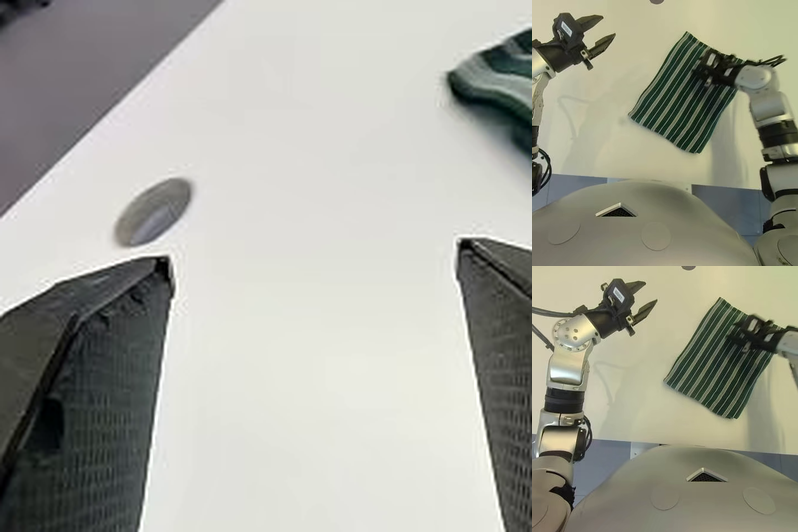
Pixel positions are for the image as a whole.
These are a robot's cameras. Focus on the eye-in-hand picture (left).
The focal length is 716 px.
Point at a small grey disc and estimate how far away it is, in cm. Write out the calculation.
Position in the image: (155, 212)
Edge pixels: (119, 245), (186, 178)
Apparent span = √((186 - 119)² + (245 - 178)²) = 95 px
True span ≈ 5.9 cm
Distance = focal length × true span / apparent span = 716 × 5.9 / 95 = 44.5 cm
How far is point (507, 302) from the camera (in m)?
0.081
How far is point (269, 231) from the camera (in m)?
0.369
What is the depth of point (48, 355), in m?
0.069
